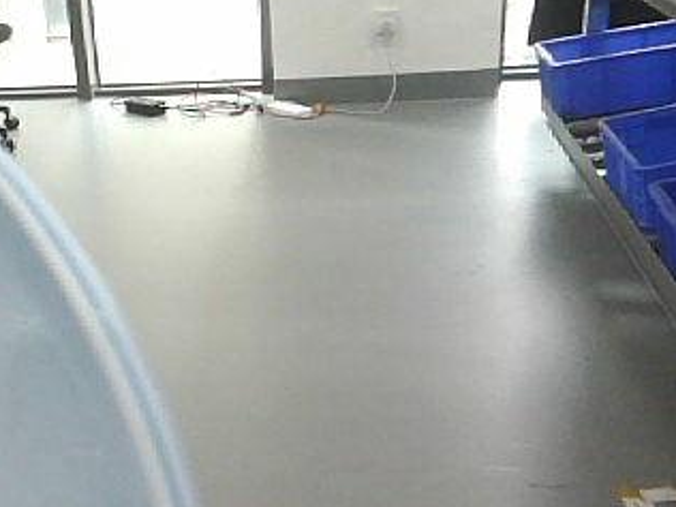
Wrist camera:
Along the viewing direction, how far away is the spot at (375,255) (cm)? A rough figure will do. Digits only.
289

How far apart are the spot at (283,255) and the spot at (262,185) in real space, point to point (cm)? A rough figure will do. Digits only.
62

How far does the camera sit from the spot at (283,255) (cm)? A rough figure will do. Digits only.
290

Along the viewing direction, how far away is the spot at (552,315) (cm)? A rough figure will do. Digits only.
253

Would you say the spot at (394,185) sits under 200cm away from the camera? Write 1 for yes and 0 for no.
0

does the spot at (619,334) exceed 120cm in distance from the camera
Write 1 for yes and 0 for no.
1

